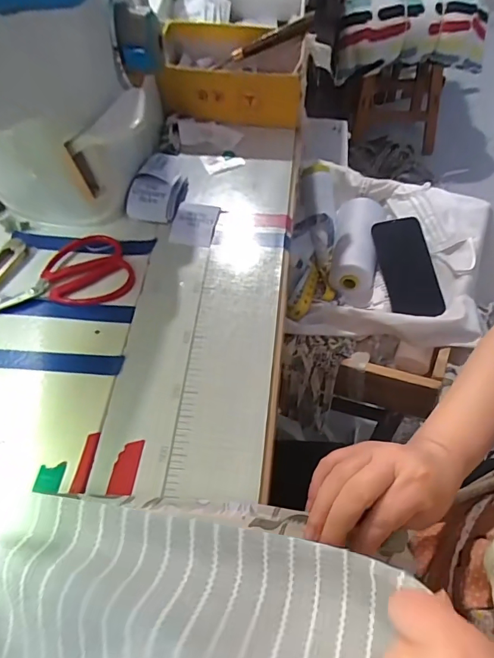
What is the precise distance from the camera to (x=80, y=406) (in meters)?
0.337

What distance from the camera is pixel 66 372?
1.161 feet

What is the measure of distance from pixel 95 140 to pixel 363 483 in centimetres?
31.1

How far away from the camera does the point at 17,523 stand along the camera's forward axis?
281 millimetres

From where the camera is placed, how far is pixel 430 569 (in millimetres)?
365

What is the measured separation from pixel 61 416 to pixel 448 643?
0.959 ft

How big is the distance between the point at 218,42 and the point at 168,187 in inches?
7.84

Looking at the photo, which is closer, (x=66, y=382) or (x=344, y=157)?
(x=66, y=382)

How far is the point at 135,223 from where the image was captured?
43.8 centimetres

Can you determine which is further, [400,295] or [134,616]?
[400,295]

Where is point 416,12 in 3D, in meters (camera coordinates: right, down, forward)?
(0.529, -0.941, 1.418)

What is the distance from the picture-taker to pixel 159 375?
345mm

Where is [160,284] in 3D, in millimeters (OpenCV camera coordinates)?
(-70, -34, 396)

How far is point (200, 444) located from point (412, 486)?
0.151 meters

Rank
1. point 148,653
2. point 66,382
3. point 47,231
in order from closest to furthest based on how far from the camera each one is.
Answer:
point 148,653 < point 66,382 < point 47,231

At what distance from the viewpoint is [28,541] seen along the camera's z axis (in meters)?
0.267

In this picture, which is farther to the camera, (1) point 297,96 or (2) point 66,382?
(1) point 297,96

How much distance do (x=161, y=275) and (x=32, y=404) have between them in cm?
14.7

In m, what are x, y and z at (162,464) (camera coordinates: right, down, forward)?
(-0.058, 0.097, 0.301)

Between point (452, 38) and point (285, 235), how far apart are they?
1.425 meters

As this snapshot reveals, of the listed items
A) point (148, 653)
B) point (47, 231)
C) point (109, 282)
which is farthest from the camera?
point (47, 231)

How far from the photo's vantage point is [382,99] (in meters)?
1.949

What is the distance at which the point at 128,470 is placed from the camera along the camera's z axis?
300 mm
